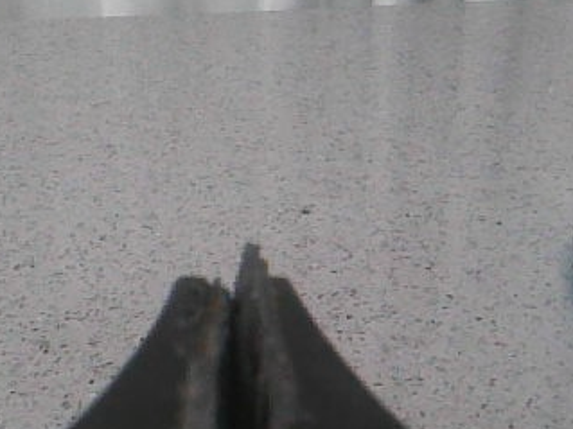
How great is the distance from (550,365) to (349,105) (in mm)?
264

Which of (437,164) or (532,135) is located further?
(532,135)

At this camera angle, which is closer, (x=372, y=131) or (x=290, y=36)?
(x=372, y=131)

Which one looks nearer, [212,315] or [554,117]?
[212,315]

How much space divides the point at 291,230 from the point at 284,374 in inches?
14.01

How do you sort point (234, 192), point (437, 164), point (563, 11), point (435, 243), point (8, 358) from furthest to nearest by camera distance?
point (563, 11)
point (437, 164)
point (234, 192)
point (435, 243)
point (8, 358)

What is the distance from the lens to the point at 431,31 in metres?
0.716

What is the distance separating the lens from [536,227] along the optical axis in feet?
1.495

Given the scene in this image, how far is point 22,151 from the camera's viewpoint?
52.0 cm

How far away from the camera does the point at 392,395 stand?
348 millimetres

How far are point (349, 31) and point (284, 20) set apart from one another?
0.193 feet

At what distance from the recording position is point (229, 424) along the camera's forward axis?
0.105 metres

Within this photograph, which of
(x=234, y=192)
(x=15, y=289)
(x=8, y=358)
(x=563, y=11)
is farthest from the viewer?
(x=563, y=11)

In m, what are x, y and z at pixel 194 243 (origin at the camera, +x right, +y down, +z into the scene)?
(-0.045, 0.014, 0.437)

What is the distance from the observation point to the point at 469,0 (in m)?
0.794

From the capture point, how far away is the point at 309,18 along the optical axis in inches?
29.17

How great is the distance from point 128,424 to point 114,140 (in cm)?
46.5

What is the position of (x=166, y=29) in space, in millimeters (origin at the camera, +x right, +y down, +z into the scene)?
(-99, -153, 714)

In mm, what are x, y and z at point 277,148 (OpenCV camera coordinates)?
(-5, -40, 527)

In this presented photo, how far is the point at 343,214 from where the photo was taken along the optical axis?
463mm

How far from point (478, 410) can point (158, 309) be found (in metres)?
0.139

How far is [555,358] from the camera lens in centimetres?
37.0

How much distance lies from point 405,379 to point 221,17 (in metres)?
0.464
